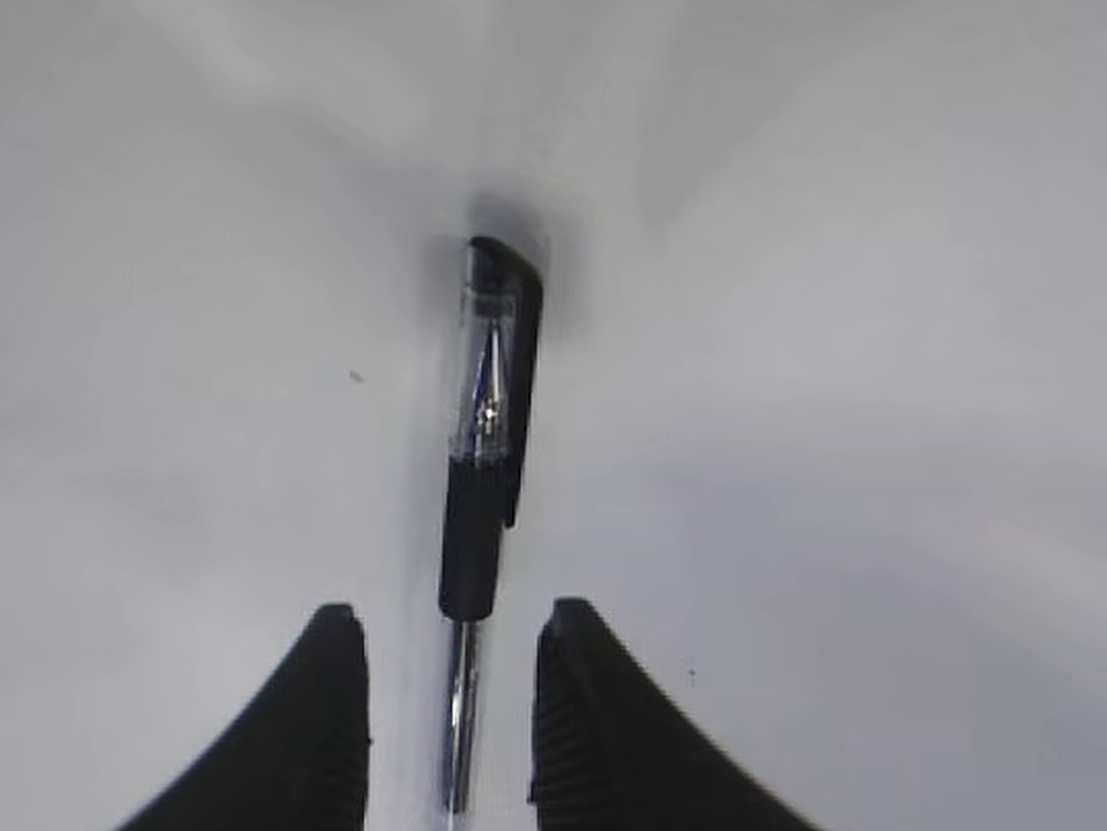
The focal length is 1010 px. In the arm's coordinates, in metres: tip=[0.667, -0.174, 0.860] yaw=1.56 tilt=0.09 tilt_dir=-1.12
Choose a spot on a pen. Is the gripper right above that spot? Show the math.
Pen: pixel (501, 284)
Going straight down, the gripper lands at: (461, 422)
Offset right in the picture ≈ 0.006 m
Offset up in the picture ≈ 0.024 m
Picture right, in the arm's axes = (cos(yaw), sin(yaw)) = (cos(1.56), sin(1.56)) = (0.011, 1.000)
Picture up, in the arm's axes = (-sin(yaw), cos(yaw)) = (-1.000, 0.011)
Move = offset right × picture right + offset up × picture up = 0.006 × (0.011, 1.000) + 0.024 × (-1.000, 0.011) = (-0.024, 0.006) m
New position = tip + move = (0.667, -0.174) + (-0.024, 0.006) = (0.643, -0.168) m
Length of the move = √((-0.024)² + 0.006²) = 0.025 m
Lined up (within 0.02 m)? 0.025 ≥ 0.02, so no
